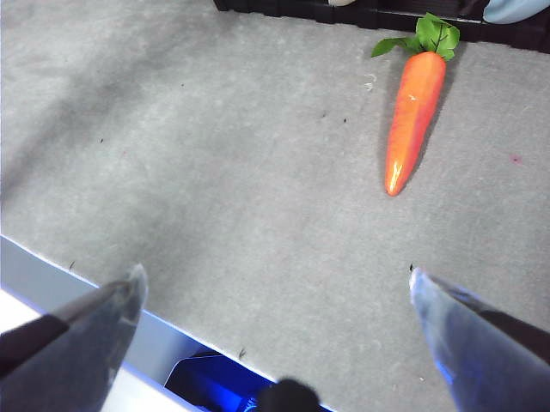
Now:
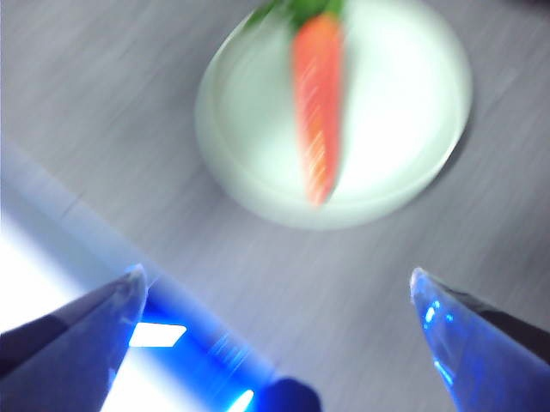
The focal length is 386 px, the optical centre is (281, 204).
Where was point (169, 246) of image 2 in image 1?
[149, 273]
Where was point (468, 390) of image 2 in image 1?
on the gripper
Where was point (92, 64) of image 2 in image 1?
[75, 161]
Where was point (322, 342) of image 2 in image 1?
[277, 309]
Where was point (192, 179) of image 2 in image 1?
[159, 219]
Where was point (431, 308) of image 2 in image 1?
on the gripper
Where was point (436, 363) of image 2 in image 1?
on the gripper
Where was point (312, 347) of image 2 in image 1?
[270, 315]
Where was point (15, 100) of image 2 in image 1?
[21, 202]
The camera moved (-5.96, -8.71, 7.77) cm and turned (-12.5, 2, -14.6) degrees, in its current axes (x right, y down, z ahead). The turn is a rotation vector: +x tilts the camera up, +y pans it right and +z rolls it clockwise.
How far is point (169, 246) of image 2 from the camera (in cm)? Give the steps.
Same point in image 1: (149, 273)
Lens distortion: small
With the camera's turn undone = (149, 273) rotated by (12.5, -2, 14.6) degrees = (132, 152)
Parallax in y = 152 - 246 = -94 px
Pixels from centre = 152 - 204 = -52 px
Depth = (focal length × move down - pixels from centre × move ahead) / parallax = (386 × (-8.71) - (-52) × 7.77) / (-94) = (-3362.06 - (-404.04)) / (-94) = -2958.02 / (-94) = 31.5 cm
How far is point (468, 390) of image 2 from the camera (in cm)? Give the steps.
Same point in image 1: it moves with the camera, so can't triangulate
Estimated depth ≈ 7.8 cm
